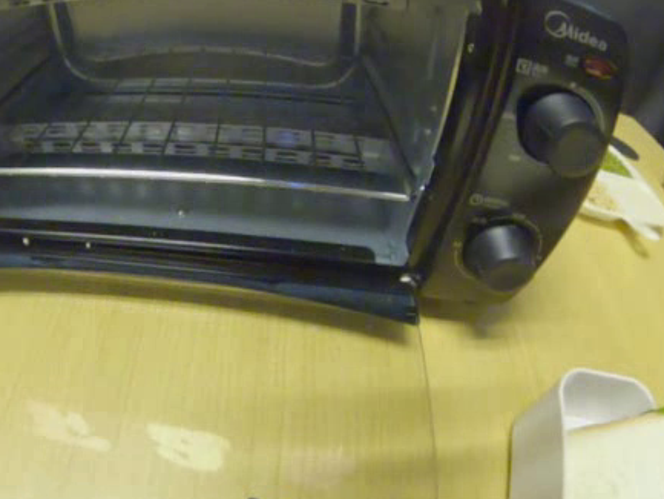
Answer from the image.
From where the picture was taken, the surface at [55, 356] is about 9.1 in away.
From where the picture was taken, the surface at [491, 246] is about 9.0 in away.
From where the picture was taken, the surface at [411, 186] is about 9.9 in away.
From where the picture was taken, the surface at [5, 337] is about 9.2 in away.
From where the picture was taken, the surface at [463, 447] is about 9.4 in away.
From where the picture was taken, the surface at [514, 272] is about 9.1 in away.
